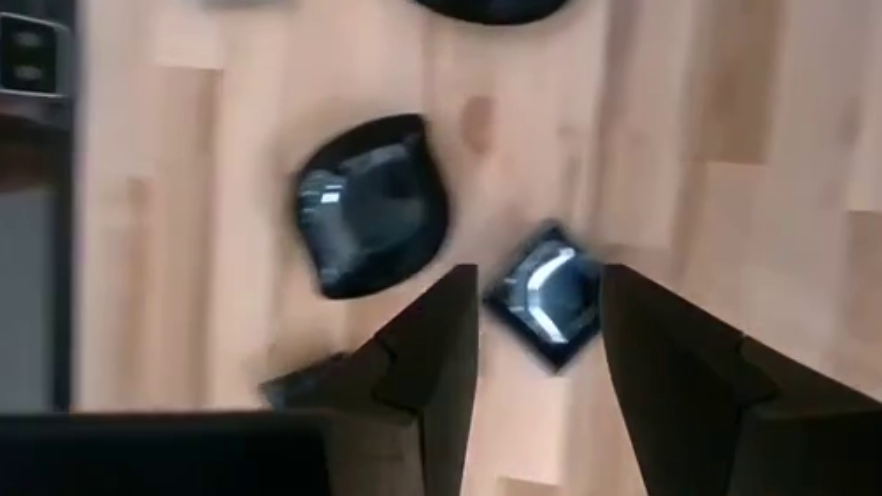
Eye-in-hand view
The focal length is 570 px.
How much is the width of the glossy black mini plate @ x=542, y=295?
~6.2 cm
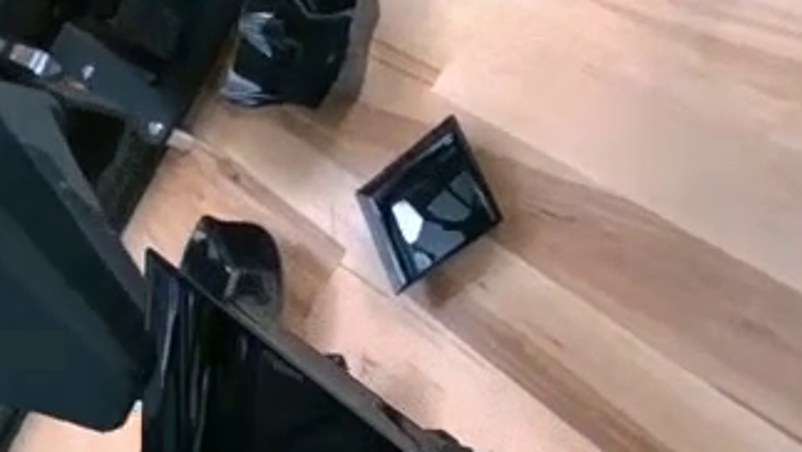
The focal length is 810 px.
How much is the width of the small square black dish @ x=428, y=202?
~6.0 cm
